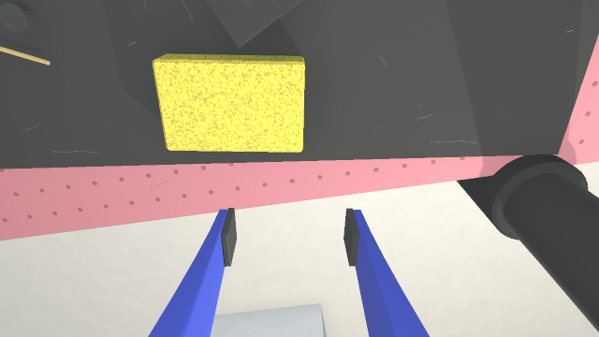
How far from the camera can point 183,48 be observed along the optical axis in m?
0.288

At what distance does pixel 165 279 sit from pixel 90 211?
4.069ft

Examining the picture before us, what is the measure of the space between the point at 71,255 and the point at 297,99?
1.517 meters

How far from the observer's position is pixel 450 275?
1.477 meters

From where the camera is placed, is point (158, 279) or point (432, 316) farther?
point (432, 316)

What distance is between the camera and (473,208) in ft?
4.344

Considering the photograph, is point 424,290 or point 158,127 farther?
point 424,290

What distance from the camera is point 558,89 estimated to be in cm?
30.6

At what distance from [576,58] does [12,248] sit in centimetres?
181.0

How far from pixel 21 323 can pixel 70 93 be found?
1.838 metres

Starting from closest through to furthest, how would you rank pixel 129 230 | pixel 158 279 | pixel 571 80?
pixel 571 80, pixel 129 230, pixel 158 279

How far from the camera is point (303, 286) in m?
1.500

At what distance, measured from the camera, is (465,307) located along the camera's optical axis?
1.564 metres

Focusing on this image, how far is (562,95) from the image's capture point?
0.308m

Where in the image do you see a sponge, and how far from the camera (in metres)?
(231, 101), 0.273 metres

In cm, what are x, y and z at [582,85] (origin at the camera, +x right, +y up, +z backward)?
(24.9, 7.3, -30.7)

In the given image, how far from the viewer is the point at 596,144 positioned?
1.093 feet

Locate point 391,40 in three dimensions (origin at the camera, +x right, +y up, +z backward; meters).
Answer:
(0.076, 0.105, -0.287)
